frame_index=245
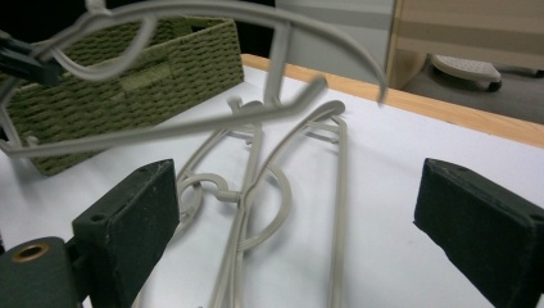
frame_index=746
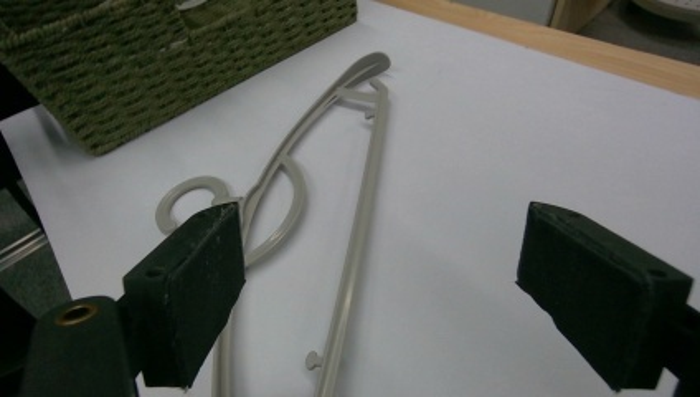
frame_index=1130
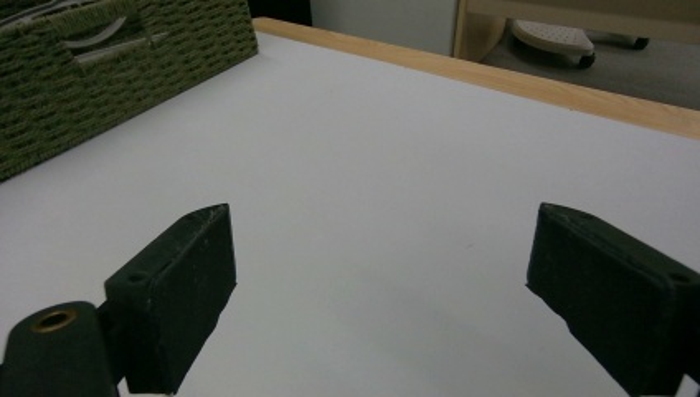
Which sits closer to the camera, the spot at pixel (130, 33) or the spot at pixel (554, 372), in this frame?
spot at pixel (554, 372)

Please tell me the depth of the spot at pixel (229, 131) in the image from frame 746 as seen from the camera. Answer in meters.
0.369

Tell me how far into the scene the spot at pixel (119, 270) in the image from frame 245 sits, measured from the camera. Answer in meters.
0.064

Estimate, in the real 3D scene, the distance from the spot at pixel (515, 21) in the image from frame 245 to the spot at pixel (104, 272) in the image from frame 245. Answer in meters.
1.473

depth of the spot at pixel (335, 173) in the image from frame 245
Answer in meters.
0.335

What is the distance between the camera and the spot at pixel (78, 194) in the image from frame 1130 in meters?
0.336

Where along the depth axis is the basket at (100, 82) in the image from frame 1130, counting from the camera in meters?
0.385

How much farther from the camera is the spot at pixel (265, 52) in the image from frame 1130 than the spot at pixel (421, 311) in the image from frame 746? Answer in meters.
0.304

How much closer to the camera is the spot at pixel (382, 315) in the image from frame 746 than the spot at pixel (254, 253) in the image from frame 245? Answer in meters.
0.035

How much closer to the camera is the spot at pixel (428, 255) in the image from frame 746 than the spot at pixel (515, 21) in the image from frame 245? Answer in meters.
0.794

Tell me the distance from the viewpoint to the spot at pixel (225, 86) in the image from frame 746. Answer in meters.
0.415

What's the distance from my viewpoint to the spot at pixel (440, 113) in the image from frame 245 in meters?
0.440

